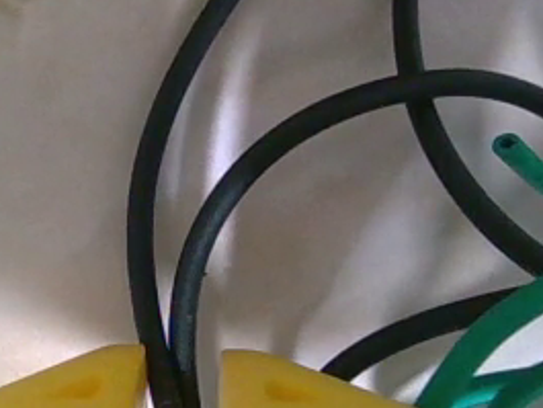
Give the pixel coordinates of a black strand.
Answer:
[146, 212]

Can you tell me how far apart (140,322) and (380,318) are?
31 mm

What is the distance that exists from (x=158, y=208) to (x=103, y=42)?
2.2cm

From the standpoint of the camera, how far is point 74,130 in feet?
0.322

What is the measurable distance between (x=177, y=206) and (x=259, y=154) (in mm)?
13

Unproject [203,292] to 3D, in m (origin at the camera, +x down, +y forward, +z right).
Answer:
(0.011, 0.102, -0.009)

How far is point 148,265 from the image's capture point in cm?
9.8

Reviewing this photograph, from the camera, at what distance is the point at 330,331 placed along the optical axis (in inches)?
4.15

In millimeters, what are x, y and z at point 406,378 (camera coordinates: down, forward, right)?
(22, 108, 17)

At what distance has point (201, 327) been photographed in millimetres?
102

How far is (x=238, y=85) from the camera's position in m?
0.102

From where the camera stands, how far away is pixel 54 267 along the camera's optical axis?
0.323 ft

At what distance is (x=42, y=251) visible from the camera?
0.098 metres

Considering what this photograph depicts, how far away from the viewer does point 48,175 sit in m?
0.098

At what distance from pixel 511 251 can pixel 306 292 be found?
0.082 ft
